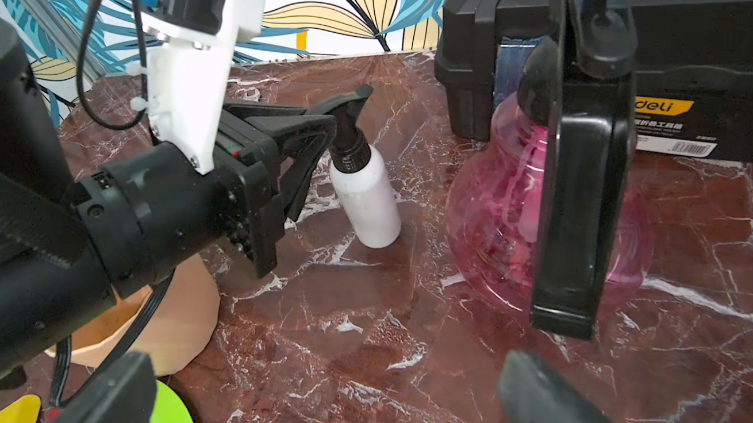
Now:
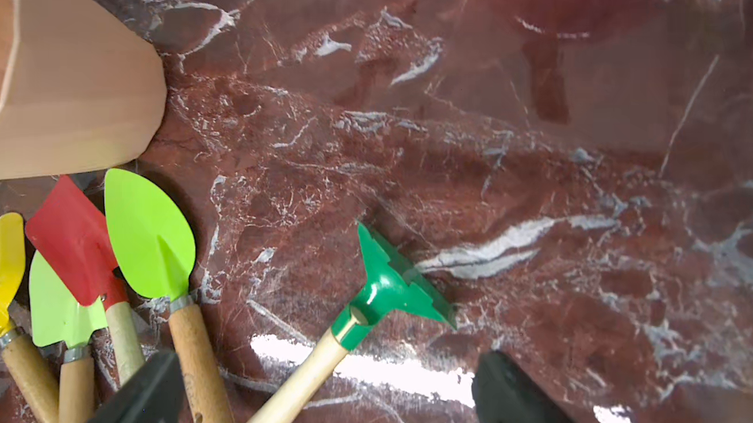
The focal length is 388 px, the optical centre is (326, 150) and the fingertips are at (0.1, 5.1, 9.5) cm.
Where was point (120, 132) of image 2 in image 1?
[173, 350]
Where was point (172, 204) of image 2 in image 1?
out of view
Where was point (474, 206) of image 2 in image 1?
out of view
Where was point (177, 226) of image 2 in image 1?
out of view
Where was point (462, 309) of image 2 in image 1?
out of view
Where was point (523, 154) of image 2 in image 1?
out of view
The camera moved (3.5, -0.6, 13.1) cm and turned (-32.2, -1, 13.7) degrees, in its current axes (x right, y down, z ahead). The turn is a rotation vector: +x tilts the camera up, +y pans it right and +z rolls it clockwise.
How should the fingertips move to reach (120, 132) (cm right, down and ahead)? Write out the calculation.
Match in image 1: (173, 350)
Lens distortion: small
Without the rotation = (173, 350) rotated by (32.2, 1, -13.7) degrees = (220, 143)
Shift in x = 220 − 120 = 100 px
Pixels from centre = 220 − 326 = -106 px
Depth = (focal length × move right − pixels from centre × move ahead) / shift = (388 × 3.5 − (-106) × 13.1) / 100 = (1358 − (-1388.6)) / 100 = 2746.6 / 100 = 27.5 cm
Right of the camera = (x − centre x) × depth / focal length = (120 − 326) × 27.5 / 388 = -14.6 cm
Down from the camera = (y − centre y) × depth / focal length = (132 − 150) × 27.5 / 388 = -1.3 cm
Offset = (right, down, depth) − fingertips = (-14.6, -1.3, 27.5) − (0.1, 5.1, 9.5) = (-14.7, -6.4, 18.0) cm
Would closing now pinch that exact spot? no
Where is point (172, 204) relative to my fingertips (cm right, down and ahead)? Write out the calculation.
Match in image 1: out of view, so can't triangulate
Depth by eye ≈ 29.3 cm
Right of the camera ≈ -11.6 cm
Down from the camera ≈ 3.9 cm
Offset = (right, down, depth) − fingertips = (-11.6, 3.9, 29.3) − (0.1, 5.1, 9.5) = (-11.7, -1.2, 19.8) cm
Would closing now pinch that exact spot? no
